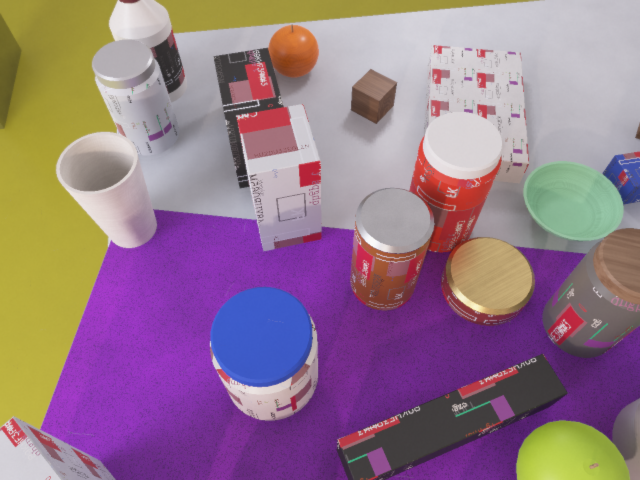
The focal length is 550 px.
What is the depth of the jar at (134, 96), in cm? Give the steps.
Real span ≈ 12.7 cm
Edges: (116, 41), (154, 154)
Span in the image = √((154 − 116)² + (154 − 41)²) = 119 px
Distance from the camera = focal length × real span ÷ span in the image = 550 × 12.7 ÷ 119 = 58.7 cm
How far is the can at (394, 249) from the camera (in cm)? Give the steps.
Real span ≈ 6.1 cm
Edges: (353, 246), (425, 252)
Span in the image = √((425 − 353)² + (252 − 246)²) = 72 px
Distance from the camera = focal length × real span ÷ span in the image = 550 × 6.1 ÷ 72 = 46.6 cm
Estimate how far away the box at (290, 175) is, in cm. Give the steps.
Real span ≈ 6.3 cm
Edges: (249, 183), (320, 170)
Span in the image = √((320 − 249)² + (183 − 170)²) = 72 px
Distance from the camera = focal length × real span ÷ span in the image = 550 × 6.3 ÷ 72 = 48.1 cm
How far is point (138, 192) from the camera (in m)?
0.528
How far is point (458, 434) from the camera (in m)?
0.445
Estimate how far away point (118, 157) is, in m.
0.549
